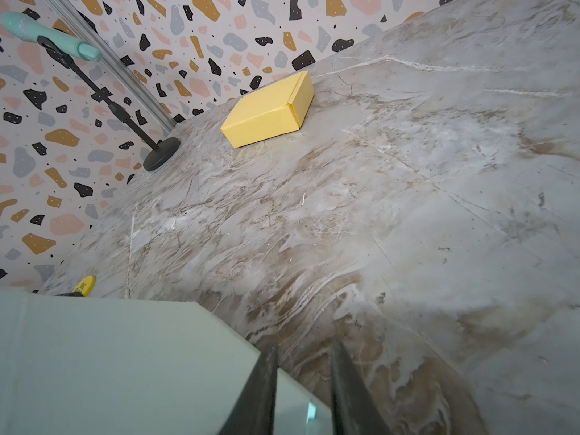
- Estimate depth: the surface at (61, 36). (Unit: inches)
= 19
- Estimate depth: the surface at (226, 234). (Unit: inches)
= 13
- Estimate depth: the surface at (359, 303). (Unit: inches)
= 7
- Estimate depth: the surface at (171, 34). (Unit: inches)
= 25
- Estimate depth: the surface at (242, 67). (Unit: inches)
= 25
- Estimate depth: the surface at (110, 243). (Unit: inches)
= 20
